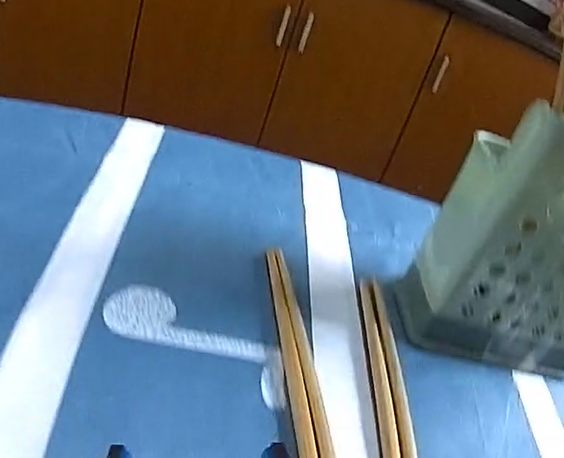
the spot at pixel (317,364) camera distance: 24.3 cm
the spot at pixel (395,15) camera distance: 130.0 cm
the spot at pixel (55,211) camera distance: 27.2 cm
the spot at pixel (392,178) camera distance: 158.6 cm
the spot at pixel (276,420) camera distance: 20.8 cm
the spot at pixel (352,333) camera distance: 27.0 cm
